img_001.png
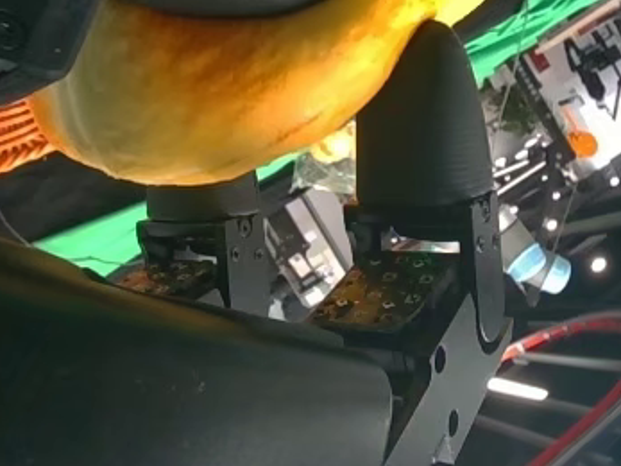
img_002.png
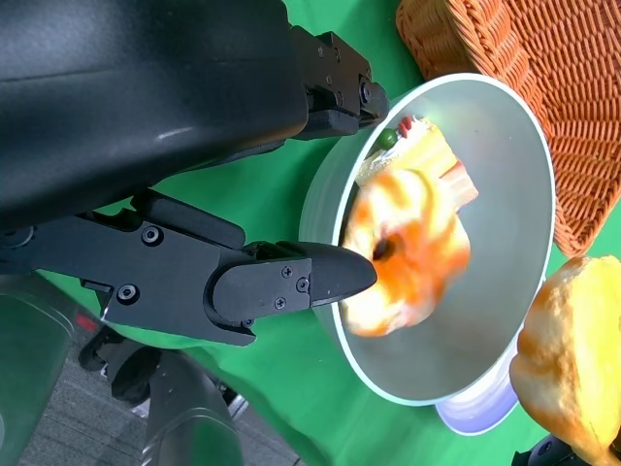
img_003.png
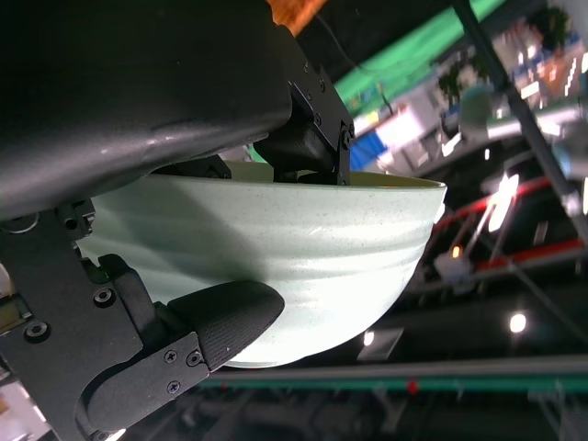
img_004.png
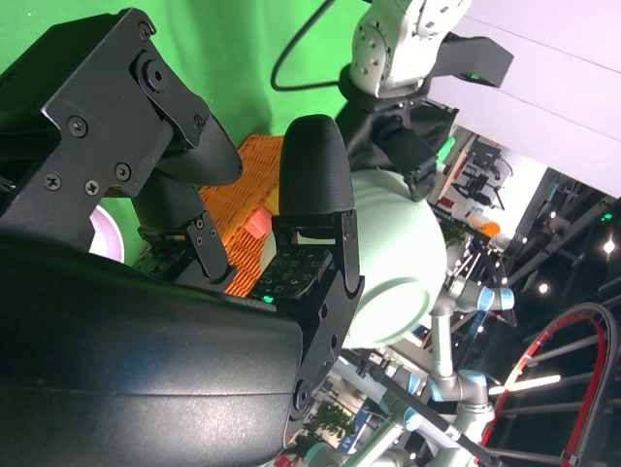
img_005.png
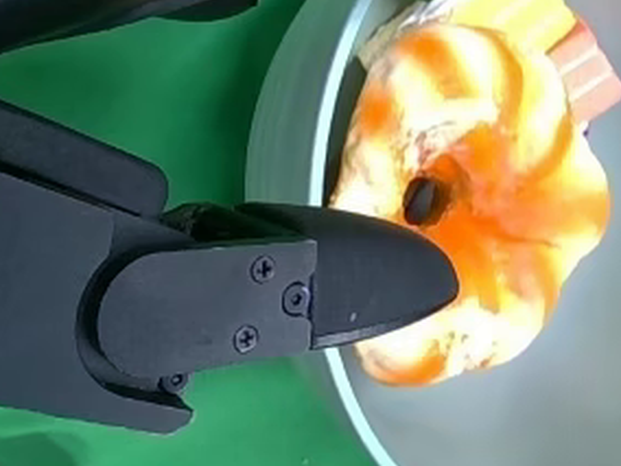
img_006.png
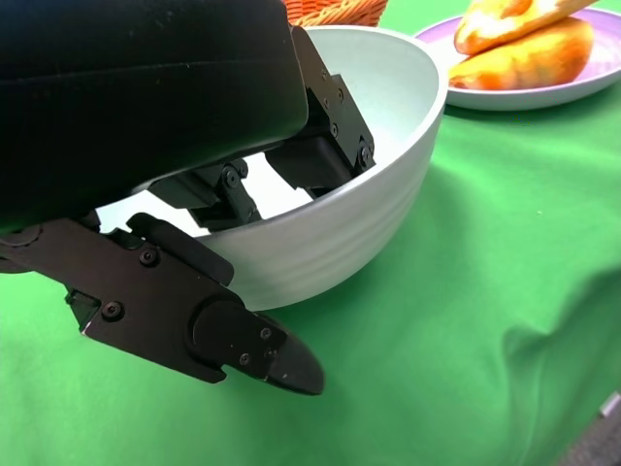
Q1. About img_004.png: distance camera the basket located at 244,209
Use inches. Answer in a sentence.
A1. The range from the camera to the basket located at 244,209 is 15.3 in.

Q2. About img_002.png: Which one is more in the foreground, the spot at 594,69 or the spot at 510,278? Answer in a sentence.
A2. Comparing the spot at 594,69 with the spot at 510,278, the nearer to the camera is the spot at 510,278.

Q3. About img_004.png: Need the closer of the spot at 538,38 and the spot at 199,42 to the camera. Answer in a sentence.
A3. Comparing how far the spot at 538,38 and the spot at 199,42 are from the camera, the nearer is the spot at 199,42.

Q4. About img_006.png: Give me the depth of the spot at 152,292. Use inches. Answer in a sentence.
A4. Relative to the camera, the spot at 152,292 sits at a depth of 4.0 in.

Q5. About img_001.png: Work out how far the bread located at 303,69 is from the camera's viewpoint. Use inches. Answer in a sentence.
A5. From the lens, the bread located at 303,69 is about 3.8 in away.

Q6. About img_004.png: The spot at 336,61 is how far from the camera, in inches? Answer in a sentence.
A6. The estimated depth of the spot at 336,61 from the camera is 22.5 in.

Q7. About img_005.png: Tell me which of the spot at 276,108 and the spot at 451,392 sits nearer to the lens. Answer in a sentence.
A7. Between the spot at 276,108 and the spot at 451,392, the one that comes first in depth is the spot at 276,108.

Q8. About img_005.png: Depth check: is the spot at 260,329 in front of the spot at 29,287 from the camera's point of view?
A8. No.

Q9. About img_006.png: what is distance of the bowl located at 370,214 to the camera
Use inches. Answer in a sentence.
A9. The estimated depth of the bowl located at 370,214 from the camera is 5.7 in.

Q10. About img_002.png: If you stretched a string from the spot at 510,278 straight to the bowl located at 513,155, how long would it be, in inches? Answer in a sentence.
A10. In the real scene, the spot at 510,278 and the bowl located at 513,155 are separated by 3.7 in, point to point.

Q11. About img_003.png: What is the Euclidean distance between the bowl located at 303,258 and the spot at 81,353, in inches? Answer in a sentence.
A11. Measured in 3D, the distance from the bowl located at 303,258 to the spot at 81,353 is 2.7 in.

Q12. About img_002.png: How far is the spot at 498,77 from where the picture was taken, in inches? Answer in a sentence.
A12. The spot at 498,77 is at a depth of 9.8 in.

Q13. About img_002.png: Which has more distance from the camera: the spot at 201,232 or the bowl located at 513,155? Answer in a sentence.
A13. Seen from the camera, of the bowl located at 513,155 and the spot at 201,232 the further one is the bowl located at 513,155.

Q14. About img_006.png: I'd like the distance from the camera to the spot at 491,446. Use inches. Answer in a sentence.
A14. In camera coordinates, the spot at 491,446 has a depth of 5.9 in.

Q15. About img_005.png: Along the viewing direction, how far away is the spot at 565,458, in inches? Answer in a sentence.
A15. As far as I can tell, the spot at 565,458 is 11.2 in from the camera.

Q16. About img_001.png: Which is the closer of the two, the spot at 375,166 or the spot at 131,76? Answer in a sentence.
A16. Of the two, the spot at 375,166 and the spot at 131,76, the one nearest the camera is the spot at 131,76.

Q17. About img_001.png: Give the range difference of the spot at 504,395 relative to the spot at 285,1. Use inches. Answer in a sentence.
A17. Seen from the camera, the spot at 504,395 lies further off than the spot at 285,1 by about 210.7 in.

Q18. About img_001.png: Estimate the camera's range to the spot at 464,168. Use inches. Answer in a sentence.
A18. From where the picture was taken, the spot at 464,168 is about 4.3 in away.

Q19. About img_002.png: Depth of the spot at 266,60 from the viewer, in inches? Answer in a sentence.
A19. The camera sees the spot at 266,60 at a depth of 3.4 in.

